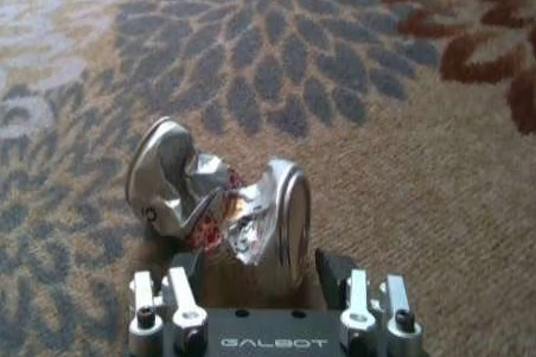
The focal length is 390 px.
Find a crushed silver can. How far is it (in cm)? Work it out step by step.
Location: (183, 190)
Opposite edges: (137, 150), (308, 243)
Size in pixels = sqrt((308 - 137)^2 + (243 - 150)^2) = 195 px
Physical size: about 10.7 cm
Depth = focal length * physical size / size in pixels = 390 * 10.7 / 195 = 21.4 cm
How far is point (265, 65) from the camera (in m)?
0.343
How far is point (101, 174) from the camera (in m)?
0.293
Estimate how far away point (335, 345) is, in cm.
12.2
